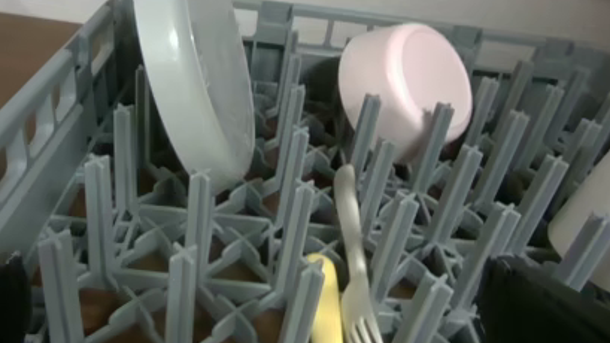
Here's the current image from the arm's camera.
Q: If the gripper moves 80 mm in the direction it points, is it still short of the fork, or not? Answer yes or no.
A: yes
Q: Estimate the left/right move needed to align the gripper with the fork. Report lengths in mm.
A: 59 to the right
